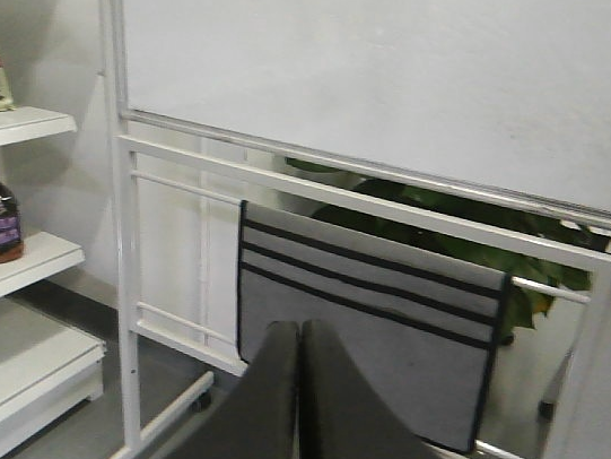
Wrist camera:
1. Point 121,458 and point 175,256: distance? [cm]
45.9cm
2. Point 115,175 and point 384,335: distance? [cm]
53.0cm
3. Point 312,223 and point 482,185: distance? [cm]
23.9cm
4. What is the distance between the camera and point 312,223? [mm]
794mm
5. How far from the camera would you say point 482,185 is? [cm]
68.6cm
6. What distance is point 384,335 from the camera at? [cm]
80.0cm
